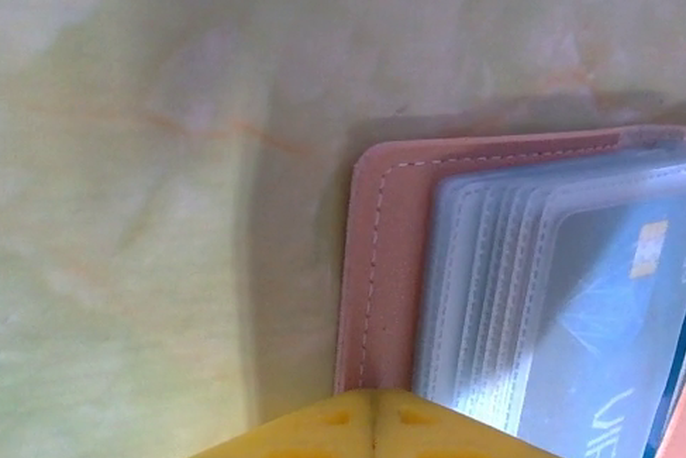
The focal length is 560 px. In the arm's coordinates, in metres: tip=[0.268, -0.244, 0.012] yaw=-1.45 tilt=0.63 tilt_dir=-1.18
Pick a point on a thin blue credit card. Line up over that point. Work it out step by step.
Thin blue credit card: pixel (607, 324)
Going straight down, the gripper lands at: (374, 384)
Offset right in the image ≈ 0.042 m
Offset up in the image ≈ 0.006 m
Image right, in the arm's axes = (cos(yaw), sin(yaw)) = (cos(-1.45), sin(-1.45)) = (0.121, -0.993)
Image up, in the arm's axes = (-sin(yaw), cos(yaw)) = (0.993, 0.121)
Move = offset right · image right + offset up · image up = 0.042 · (0.121, -0.993) + 0.006 · (0.993, 0.121) = (0.011, -0.041) m
Goal = tip + move = (0.268, -0.244) + (0.011, -0.041) = (0.279, -0.285) m
Distance to move = √(0.011² + (-0.041)²) = 0.042 m
Lined up before moving (within 0.02 m)? 0.042 ≥ 0.02, so no
